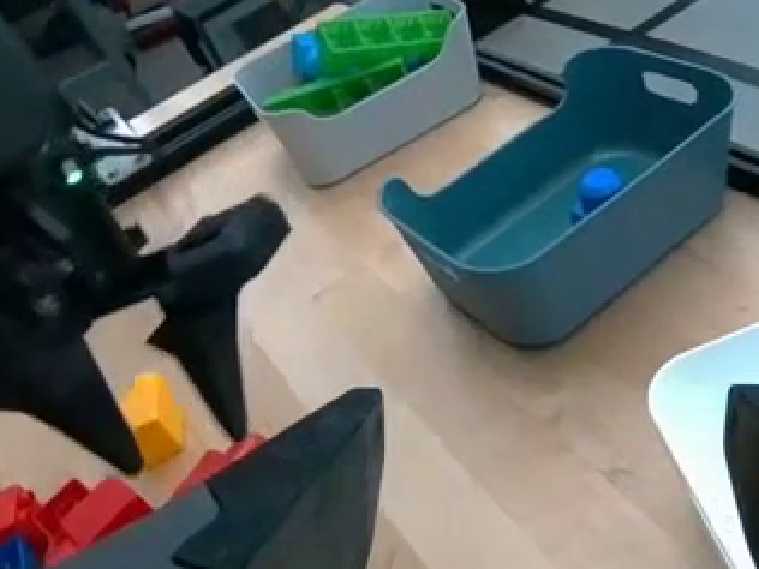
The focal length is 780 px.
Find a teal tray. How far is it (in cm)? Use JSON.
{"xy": [565, 195], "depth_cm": 54.8}
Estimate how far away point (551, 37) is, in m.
2.75
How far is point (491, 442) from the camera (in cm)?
41.1
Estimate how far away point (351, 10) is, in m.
0.70
